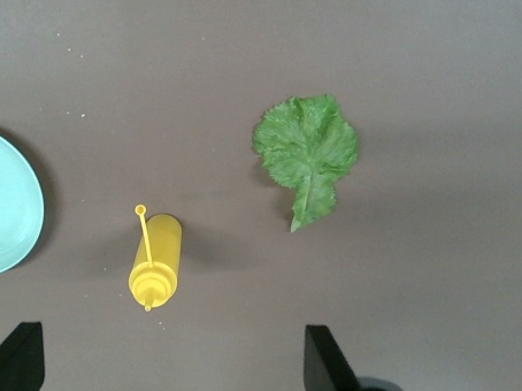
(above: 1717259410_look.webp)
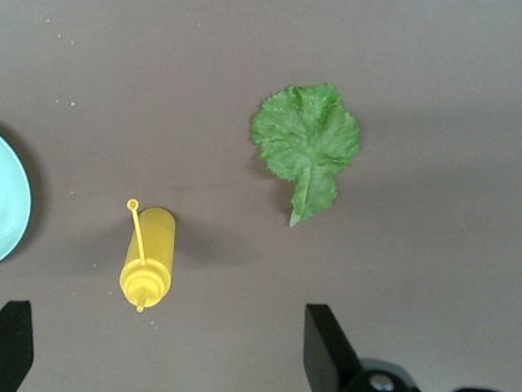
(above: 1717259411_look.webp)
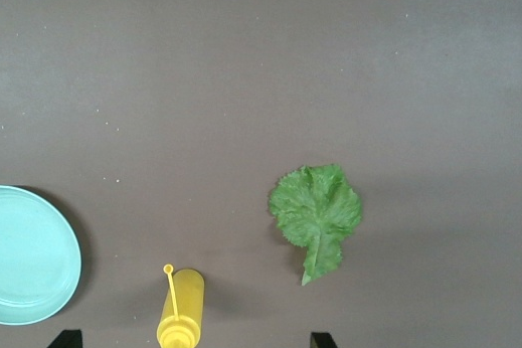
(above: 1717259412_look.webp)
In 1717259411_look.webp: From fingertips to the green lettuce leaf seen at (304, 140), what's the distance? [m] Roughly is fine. 0.40 meters
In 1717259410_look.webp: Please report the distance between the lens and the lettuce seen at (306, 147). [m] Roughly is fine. 0.54 meters
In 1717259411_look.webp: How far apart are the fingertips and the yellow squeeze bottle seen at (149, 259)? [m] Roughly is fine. 0.28 meters
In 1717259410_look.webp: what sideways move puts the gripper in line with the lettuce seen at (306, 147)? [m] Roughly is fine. right 0.13 meters
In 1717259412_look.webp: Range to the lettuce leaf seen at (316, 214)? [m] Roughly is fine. 0.53 meters
